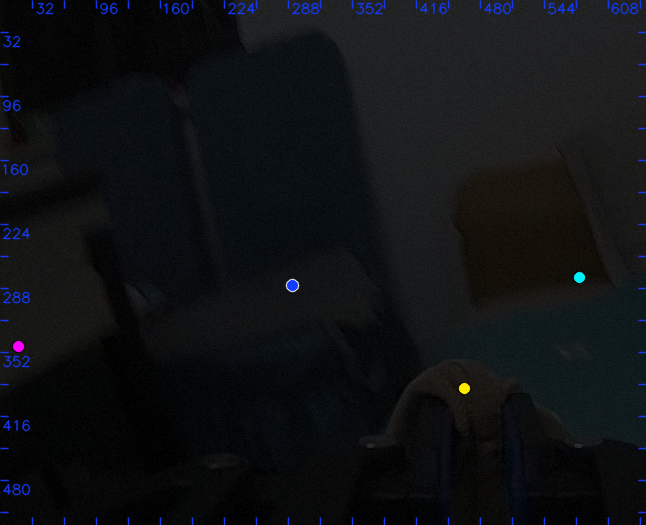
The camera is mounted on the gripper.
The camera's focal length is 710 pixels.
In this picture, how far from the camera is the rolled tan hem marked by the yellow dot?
0.13 meters
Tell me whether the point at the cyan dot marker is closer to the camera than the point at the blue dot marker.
yes
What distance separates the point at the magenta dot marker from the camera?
0.76 meters
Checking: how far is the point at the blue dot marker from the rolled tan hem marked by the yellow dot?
1.27 meters
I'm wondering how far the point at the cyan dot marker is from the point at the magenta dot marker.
0.85 meters
